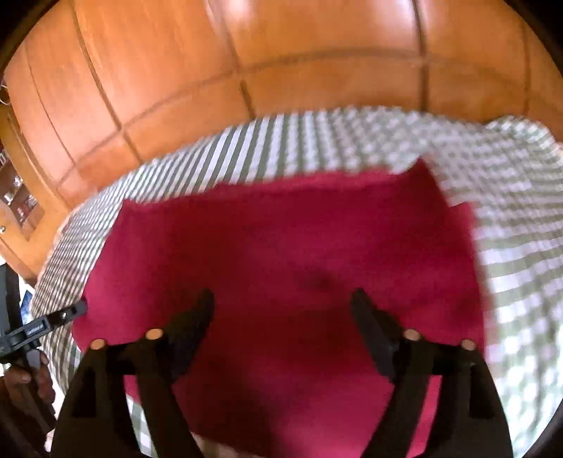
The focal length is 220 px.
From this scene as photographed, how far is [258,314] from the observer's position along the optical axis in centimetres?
16.6

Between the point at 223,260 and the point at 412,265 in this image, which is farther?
the point at 223,260

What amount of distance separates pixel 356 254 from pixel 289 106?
383 mm

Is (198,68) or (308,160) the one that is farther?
(198,68)

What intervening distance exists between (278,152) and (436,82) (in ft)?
1.328

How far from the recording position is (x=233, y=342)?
15.5cm

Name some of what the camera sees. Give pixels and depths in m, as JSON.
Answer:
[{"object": "red cloth", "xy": [282, 254], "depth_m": 0.194}]

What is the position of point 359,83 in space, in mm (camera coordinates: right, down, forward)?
(161, -315, 350)

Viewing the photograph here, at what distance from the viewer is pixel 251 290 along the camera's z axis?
0.592ft

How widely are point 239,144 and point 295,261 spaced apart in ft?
0.895

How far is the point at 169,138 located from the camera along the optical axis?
496 mm

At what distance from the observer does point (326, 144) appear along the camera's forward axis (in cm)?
29.8

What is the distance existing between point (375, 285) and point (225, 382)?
0.142 meters

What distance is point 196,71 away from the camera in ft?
1.162

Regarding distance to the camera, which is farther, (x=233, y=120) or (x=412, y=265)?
(x=233, y=120)

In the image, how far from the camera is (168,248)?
22.7 cm

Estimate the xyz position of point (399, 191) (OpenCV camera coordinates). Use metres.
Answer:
(0.124, -0.045, 0.202)

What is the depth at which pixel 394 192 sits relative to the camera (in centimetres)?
20.3
